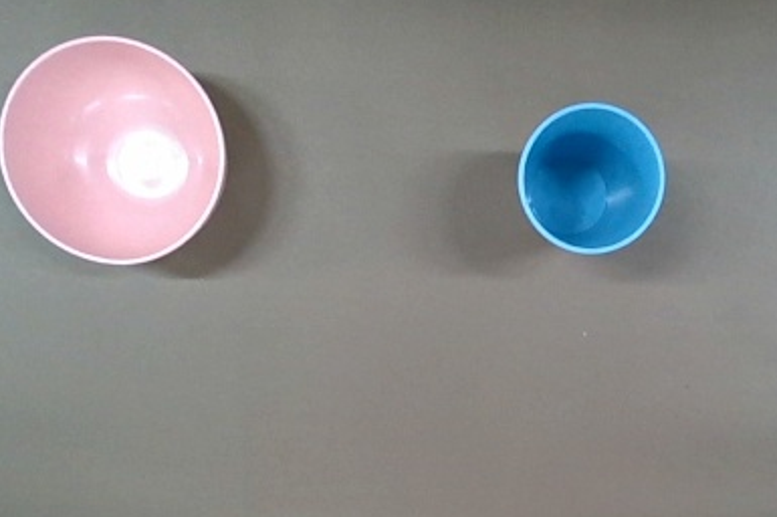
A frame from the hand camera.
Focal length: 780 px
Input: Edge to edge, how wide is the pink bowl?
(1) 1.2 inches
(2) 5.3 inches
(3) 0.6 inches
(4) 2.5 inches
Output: 2
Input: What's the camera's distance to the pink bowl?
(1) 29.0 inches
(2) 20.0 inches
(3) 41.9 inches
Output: 2
